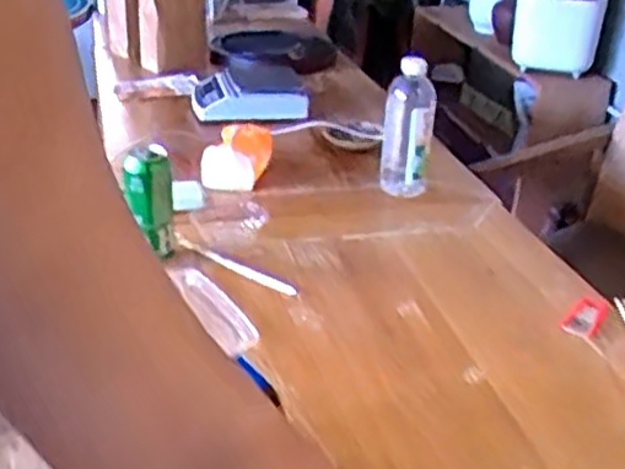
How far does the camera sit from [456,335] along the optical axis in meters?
1.08

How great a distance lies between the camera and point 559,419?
924mm

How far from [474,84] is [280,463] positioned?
2.33 metres

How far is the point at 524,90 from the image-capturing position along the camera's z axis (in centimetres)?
220.3

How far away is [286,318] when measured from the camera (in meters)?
1.11

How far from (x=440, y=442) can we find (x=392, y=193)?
60.6 centimetres

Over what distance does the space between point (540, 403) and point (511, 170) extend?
1.50 m

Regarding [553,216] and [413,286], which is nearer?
[413,286]

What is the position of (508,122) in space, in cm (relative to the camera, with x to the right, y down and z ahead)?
(56.4, -32.3, 237.1)

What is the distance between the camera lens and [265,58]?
2145 millimetres

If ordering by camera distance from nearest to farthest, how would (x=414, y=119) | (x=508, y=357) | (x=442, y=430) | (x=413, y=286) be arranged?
(x=442, y=430)
(x=508, y=357)
(x=413, y=286)
(x=414, y=119)

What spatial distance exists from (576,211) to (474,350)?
1.14 metres

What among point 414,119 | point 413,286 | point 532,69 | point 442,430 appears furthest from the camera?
point 532,69

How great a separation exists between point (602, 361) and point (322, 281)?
15.66 inches

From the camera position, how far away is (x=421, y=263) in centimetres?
125.3

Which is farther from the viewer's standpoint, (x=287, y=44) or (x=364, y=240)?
(x=287, y=44)

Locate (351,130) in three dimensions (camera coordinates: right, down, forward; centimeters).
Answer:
(7.7, -20.3, 162.7)

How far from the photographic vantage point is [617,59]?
6.465ft

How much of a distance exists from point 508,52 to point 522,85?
117mm

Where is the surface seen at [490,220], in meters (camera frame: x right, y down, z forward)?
(0.290, -0.023, 1.347)

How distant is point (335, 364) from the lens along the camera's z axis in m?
1.02

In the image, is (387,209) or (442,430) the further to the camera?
(387,209)

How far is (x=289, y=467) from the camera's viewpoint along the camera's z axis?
374 mm
